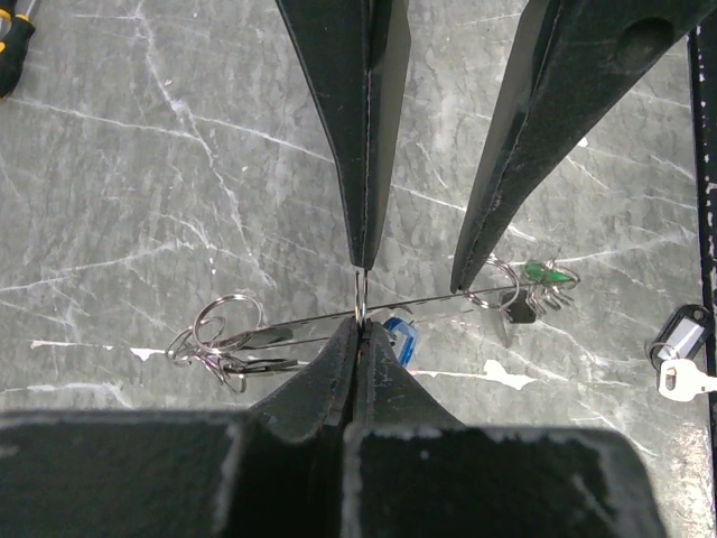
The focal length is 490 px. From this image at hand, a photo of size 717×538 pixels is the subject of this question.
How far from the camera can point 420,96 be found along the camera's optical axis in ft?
1.283

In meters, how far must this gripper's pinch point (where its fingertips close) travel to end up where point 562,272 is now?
0.223

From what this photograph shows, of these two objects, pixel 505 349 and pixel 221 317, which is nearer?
pixel 505 349

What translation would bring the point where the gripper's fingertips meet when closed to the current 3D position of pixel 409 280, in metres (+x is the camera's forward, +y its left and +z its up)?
(0.208, -0.036, 0.010)

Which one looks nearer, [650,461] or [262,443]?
[262,443]

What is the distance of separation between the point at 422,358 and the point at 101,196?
34.7 centimetres

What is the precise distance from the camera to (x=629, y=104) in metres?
0.336

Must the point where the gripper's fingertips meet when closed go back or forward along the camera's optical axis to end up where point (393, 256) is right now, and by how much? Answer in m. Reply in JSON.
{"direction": "forward", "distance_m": 0.217}

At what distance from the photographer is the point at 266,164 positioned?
423 mm

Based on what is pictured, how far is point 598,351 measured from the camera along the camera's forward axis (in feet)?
1.003

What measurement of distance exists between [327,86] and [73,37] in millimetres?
589

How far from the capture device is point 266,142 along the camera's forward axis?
0.429m

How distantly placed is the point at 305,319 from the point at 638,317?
0.232 m

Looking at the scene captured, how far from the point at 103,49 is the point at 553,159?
569 mm

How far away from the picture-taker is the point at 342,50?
0.084 m

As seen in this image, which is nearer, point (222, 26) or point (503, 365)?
point (503, 365)

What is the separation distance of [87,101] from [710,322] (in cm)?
58.5

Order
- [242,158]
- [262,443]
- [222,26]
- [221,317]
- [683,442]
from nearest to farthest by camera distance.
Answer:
[262,443] < [683,442] < [221,317] < [242,158] < [222,26]

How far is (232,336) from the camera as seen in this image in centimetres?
39.3

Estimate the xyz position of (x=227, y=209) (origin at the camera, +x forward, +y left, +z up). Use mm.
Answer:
(424, 112, 52)

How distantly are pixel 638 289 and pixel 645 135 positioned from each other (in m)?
0.111

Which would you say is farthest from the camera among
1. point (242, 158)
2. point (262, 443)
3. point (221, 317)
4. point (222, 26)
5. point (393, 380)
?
point (222, 26)

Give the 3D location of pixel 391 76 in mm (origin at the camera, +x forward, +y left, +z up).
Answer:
(99, -7, 39)

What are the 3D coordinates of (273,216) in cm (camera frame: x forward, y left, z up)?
(40.8, 7.0, 4.3)

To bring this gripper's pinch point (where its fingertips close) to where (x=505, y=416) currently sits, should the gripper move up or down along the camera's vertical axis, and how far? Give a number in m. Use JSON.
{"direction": "down", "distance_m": 0.079}

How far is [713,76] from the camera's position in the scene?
32.0 centimetres

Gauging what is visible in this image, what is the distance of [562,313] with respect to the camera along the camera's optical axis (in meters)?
0.318
